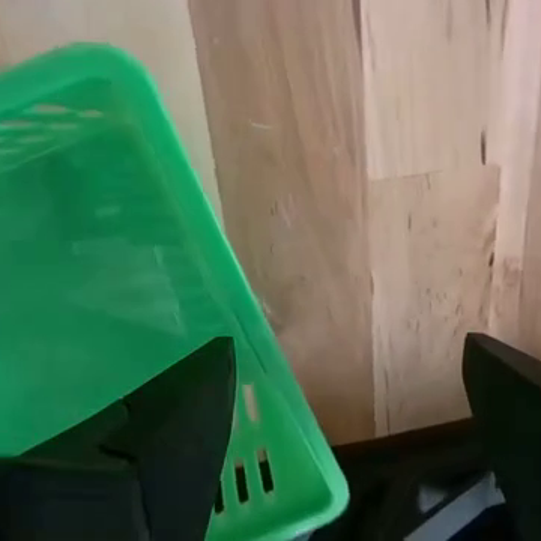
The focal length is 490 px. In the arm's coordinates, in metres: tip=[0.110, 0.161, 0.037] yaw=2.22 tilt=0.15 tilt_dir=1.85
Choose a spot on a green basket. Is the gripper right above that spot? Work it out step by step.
Green basket: at (30, 272)
Where the gripper would land: (319, 260)
Offset right in the picture ≈ -0.087 m
Offset up in the picture ≈ 0.003 m
Picture right, in the arm's axes = (cos(yaw), sin(yaw)) = (cos(2.22), sin(2.22)) = (-0.605, 0.797)
Picture up, in the arm's axes = (-sin(yaw), cos(yaw)) = (-0.797, -0.605)
Move = offset right × picture right + offset up × picture up = -0.087 × (-0.605, 0.797) + 0.003 × (-0.797, -0.605) = (0.050, -0.071) m
New position = tip + move = (0.110, 0.161) + (0.050, -0.071) = (0.160, 0.090) m
Distance to move = √(0.050² + (-0.071)²) = 0.087 m
Lined up (within 0.02 m)? 0.087 ≥ 0.02, so no
